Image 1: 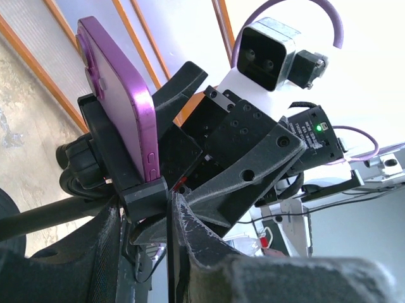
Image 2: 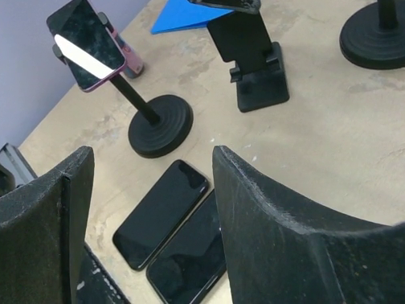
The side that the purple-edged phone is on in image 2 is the left.
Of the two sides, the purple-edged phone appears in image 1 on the left.
